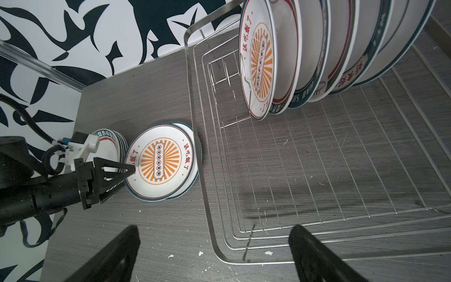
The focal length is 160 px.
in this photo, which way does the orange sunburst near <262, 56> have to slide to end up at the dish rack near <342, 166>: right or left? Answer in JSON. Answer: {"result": "right"}
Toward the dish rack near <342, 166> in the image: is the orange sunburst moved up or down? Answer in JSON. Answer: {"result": "down"}
